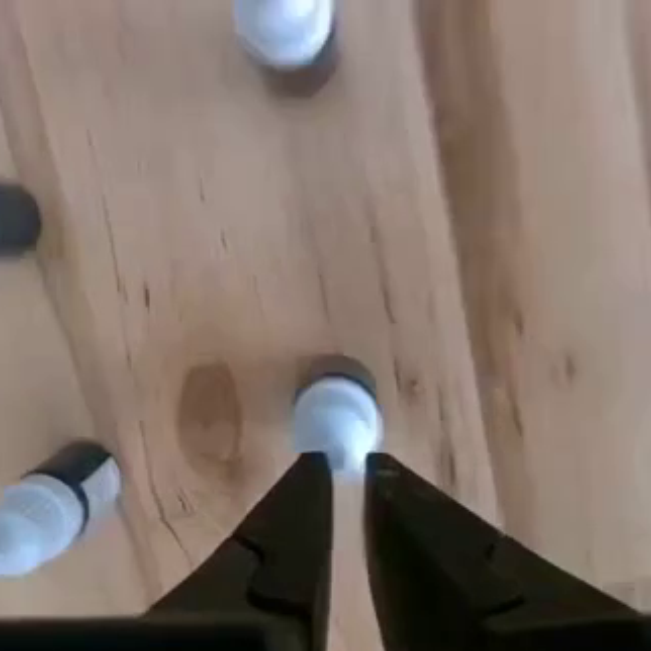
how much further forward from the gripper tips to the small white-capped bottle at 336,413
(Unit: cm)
3.6cm
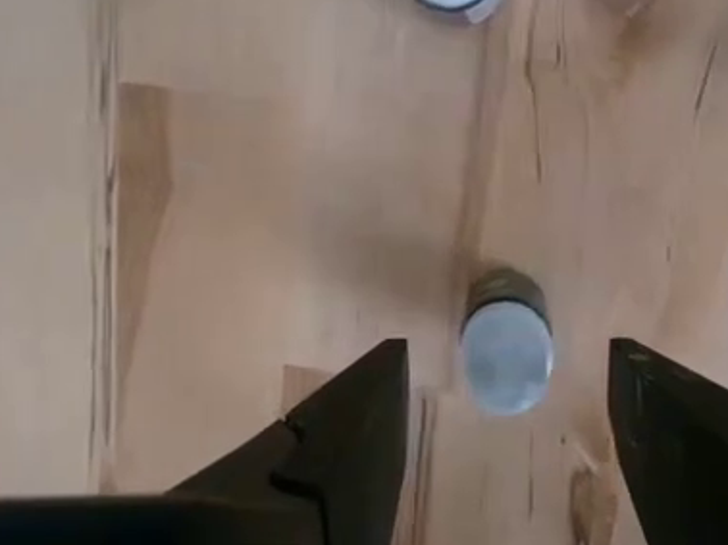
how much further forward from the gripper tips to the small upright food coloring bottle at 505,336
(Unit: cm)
0.7cm
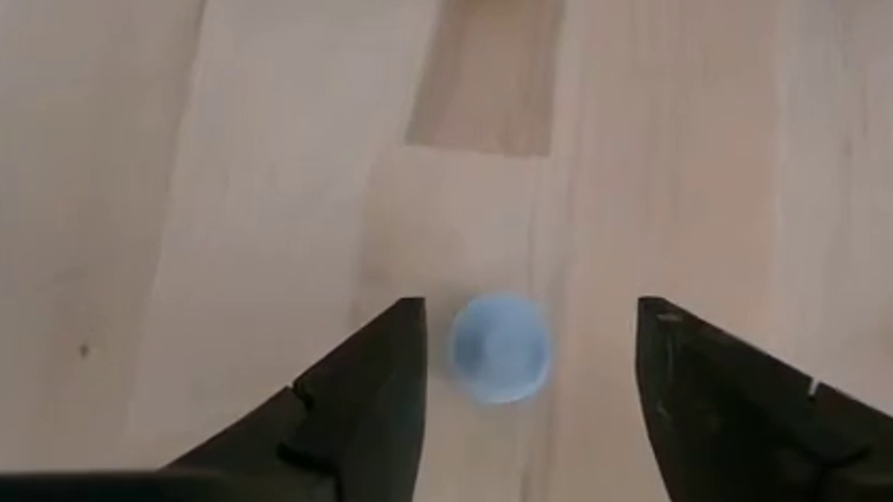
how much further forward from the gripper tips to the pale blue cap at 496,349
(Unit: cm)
2.1cm
